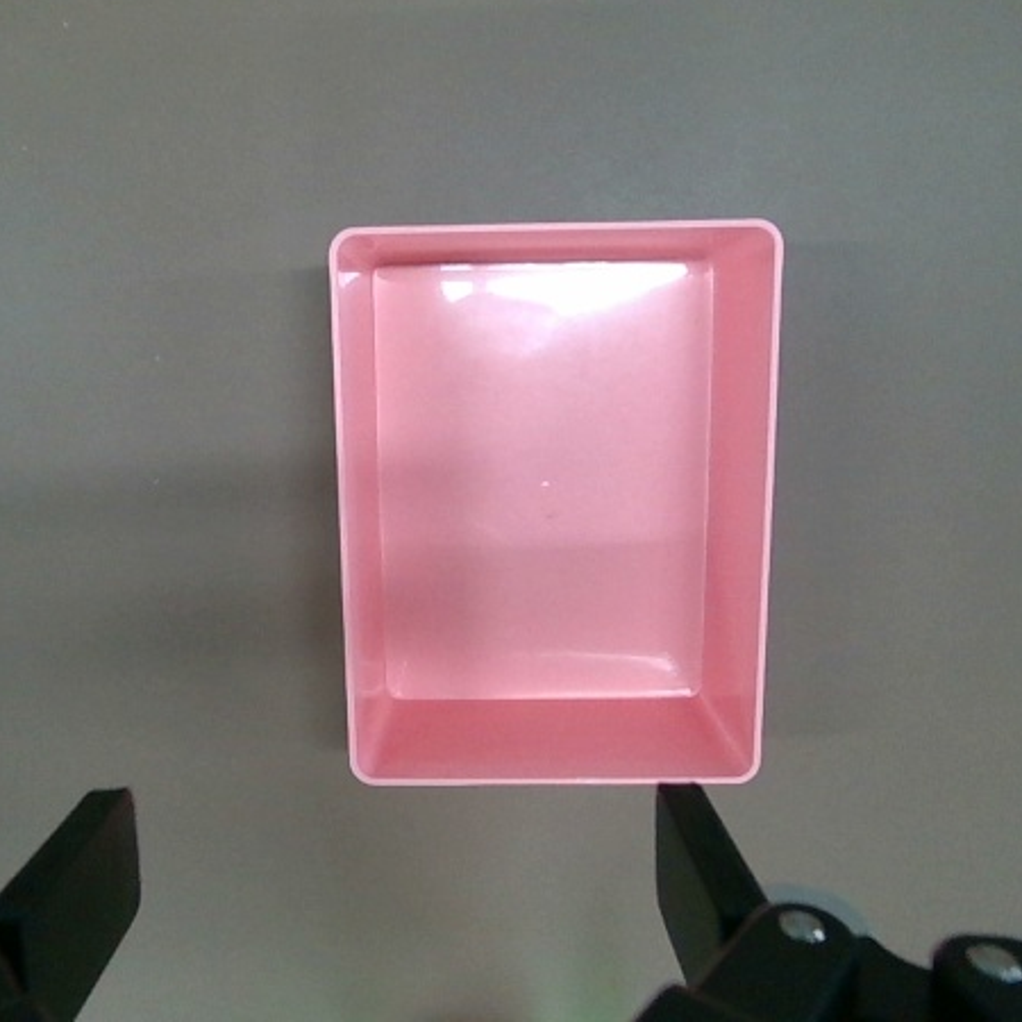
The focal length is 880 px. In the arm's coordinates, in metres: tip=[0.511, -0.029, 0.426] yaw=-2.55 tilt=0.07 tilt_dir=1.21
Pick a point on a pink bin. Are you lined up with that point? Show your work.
Pink bin: at (557, 387)
Going straight down, the gripper lands at: (468, 470)
Error right in the image ≈ 0.058 m
Error up in the image ≈ 0.054 m
Image right, in the arm's axes = (cos(yaw), sin(yaw)) = (cos(-2.55), sin(-2.55)) = (-0.830, -0.558)
Image up, in the arm's axes = (-sin(yaw), cos(yaw)) = (0.558, -0.830)
Move = error right · image right + error up · image up = 0.058 · (-0.830, -0.558) + 0.054 · (0.558, -0.830) = (-0.018, -0.077) m
Target = tip + move = (0.511, -0.029) + (-0.018, -0.077) = (0.493, -0.106) m
Distance to move = √((-0.018)² + (-0.077)²) = 0.079 m
Lined up (within 0.02 m)? 0.079 ≥ 0.02, so no
